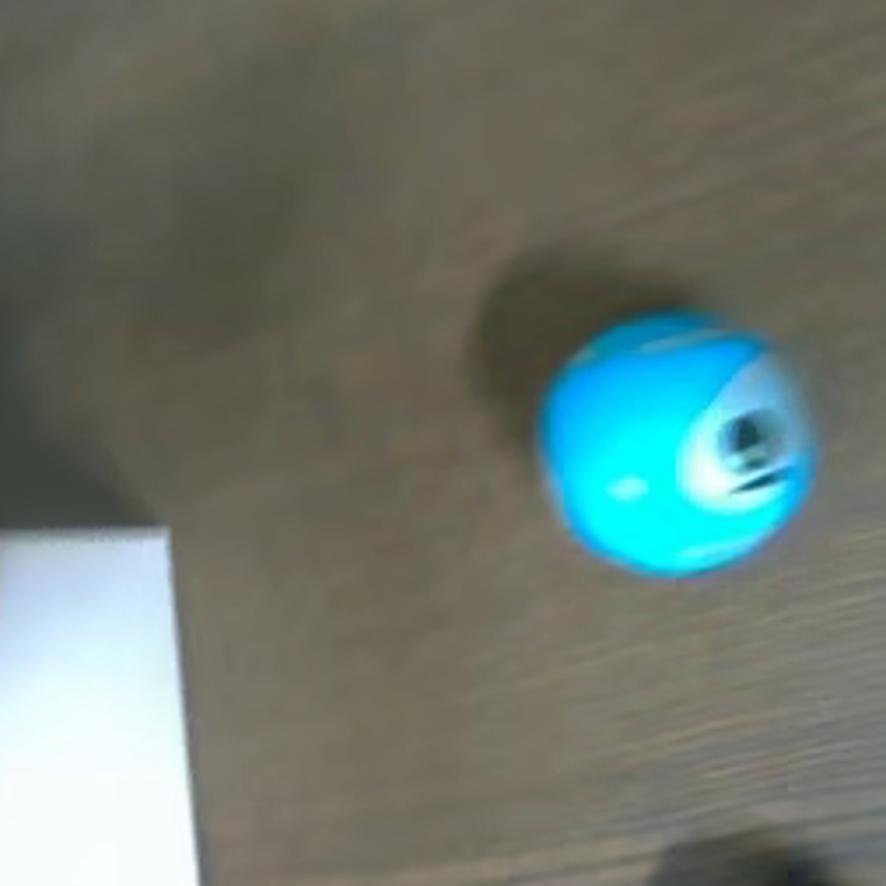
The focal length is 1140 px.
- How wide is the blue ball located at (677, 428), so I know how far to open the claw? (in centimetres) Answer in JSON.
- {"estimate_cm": 6}
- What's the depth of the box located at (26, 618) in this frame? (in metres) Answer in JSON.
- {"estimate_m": 0.27}
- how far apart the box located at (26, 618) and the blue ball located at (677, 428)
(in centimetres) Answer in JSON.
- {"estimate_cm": 16}
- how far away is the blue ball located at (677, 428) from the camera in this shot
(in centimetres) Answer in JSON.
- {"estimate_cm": 24}
